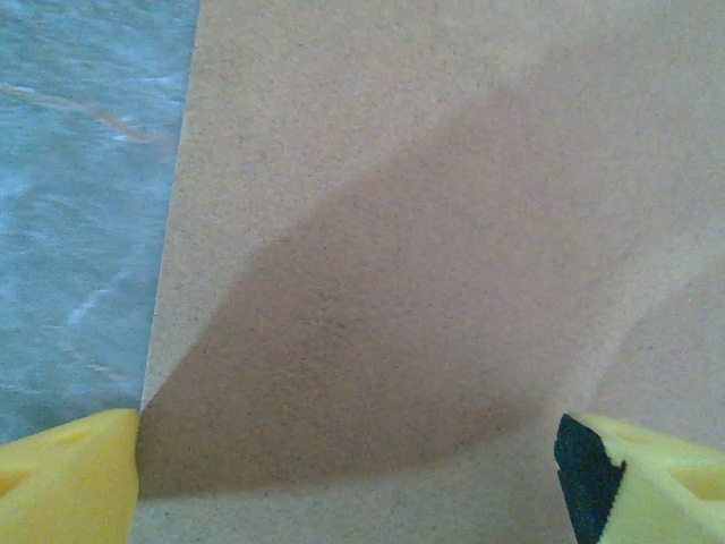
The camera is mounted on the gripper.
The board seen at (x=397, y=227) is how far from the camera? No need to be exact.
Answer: 11 cm
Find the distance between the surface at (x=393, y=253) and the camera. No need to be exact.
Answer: 11 cm
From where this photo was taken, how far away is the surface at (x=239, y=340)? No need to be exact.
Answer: 10 cm
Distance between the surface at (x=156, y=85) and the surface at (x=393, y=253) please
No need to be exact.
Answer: 6 cm
